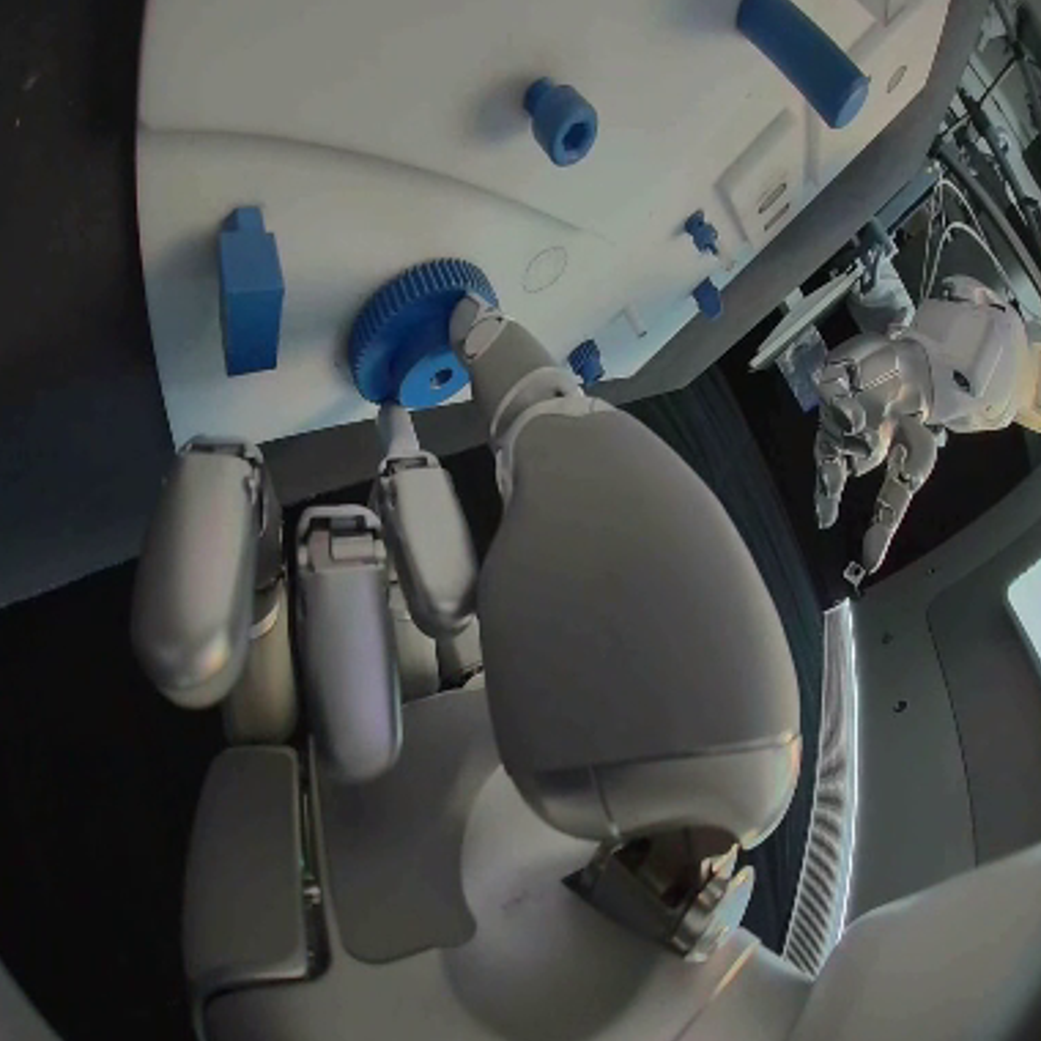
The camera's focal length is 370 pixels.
Input: Which is closer to where the photo was taken from, the spool located at <562, 119> or the gear located at <420, 332>?
Output: spool
Input: real length of the blue block located at <250, 289>? I need it in cm. Number only.
Output: 3.1
Input: What's the depth to the blue block located at <250, 289>? I need it in cm. Number only.
Output: 5.7
